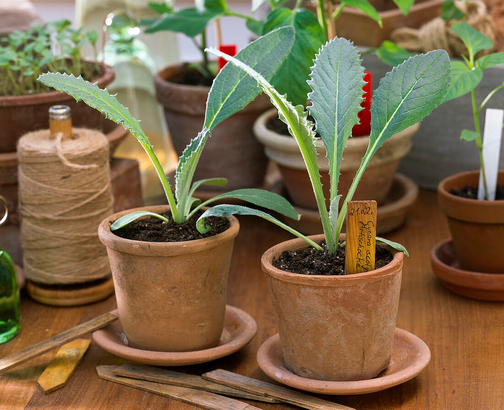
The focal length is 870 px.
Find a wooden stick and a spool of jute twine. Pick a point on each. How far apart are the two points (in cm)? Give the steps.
Wooden stick: pixel (182, 381), depth ≈ 66.9 cm
Spool of jute twine: pixel (64, 205), depth ≈ 77.3 cm
Difference across the image ≈ 17.6 cm
Depth difference = 77.3 - 66.9 = 10.4 cm
Distance = √(difference across the image² + depth difference²) = √(17.6² + 10.4²) = 20.4 cm
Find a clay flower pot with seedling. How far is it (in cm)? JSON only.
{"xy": [319, 287], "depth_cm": 61.0}
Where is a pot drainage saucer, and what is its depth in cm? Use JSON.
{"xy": [387, 379], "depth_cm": 62.2}
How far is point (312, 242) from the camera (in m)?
0.651
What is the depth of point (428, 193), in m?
1.055
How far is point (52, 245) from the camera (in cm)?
78.3
